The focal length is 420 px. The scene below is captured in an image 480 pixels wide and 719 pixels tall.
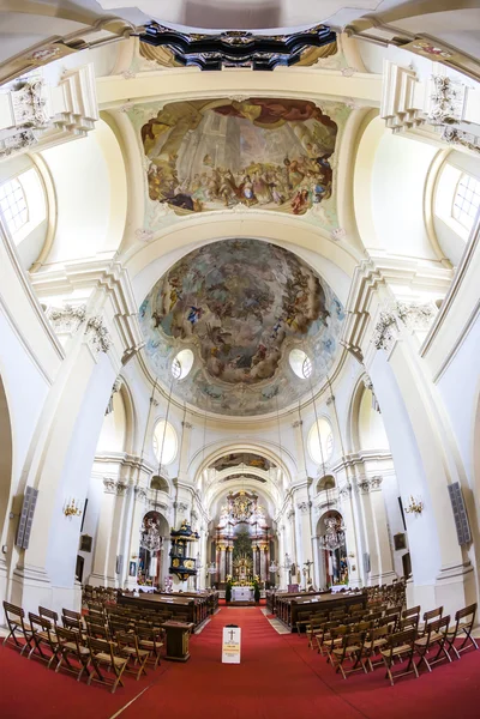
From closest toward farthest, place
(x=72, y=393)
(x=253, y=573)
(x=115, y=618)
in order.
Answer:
1. (x=115, y=618)
2. (x=72, y=393)
3. (x=253, y=573)

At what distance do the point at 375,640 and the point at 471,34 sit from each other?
25.3ft

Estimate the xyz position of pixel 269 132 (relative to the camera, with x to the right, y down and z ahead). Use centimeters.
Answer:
(90, -692, 1292)

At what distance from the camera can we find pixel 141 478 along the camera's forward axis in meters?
19.8

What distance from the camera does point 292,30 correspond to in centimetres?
345

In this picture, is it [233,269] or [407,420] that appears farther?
[233,269]

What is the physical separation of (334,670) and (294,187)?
12928mm

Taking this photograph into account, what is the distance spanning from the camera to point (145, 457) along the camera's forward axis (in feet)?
67.7

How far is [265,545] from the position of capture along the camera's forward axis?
124ft

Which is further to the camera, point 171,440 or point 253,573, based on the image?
point 253,573

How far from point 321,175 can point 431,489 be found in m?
9.78

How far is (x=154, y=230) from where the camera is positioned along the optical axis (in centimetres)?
1405

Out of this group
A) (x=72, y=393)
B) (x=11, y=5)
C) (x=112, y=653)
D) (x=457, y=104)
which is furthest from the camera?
(x=72, y=393)

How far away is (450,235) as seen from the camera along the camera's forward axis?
13.0 m

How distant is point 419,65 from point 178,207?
341 inches

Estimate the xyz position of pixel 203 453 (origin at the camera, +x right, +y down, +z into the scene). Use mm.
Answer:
(-2198, 5657, 25484)

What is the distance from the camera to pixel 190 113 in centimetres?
1215

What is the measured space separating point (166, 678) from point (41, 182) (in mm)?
13183

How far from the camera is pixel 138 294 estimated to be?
588 inches

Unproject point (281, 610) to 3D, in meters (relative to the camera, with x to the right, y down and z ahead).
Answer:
(1.39, 8.43, 14.23)

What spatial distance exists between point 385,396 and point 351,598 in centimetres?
581

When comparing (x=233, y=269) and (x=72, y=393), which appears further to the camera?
(x=233, y=269)

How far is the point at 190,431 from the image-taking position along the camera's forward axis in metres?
25.0
